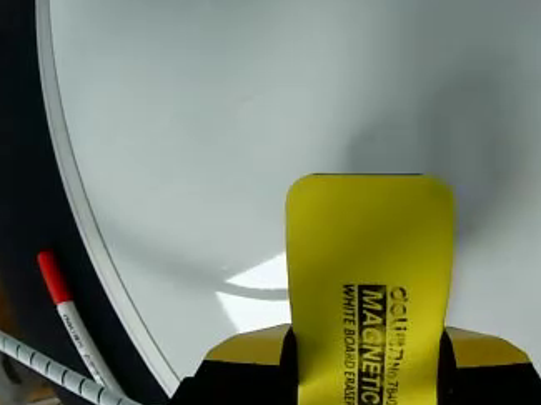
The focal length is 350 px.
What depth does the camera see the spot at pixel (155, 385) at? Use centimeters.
Around 20.7cm

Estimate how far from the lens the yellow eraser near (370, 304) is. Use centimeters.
Around 8.9cm

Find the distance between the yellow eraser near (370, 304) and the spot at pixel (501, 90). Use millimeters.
Around 134mm

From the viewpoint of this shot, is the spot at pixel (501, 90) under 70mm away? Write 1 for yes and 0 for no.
0

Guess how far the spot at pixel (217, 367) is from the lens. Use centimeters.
Around 8.3cm

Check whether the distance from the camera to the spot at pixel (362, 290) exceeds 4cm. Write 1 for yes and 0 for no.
1

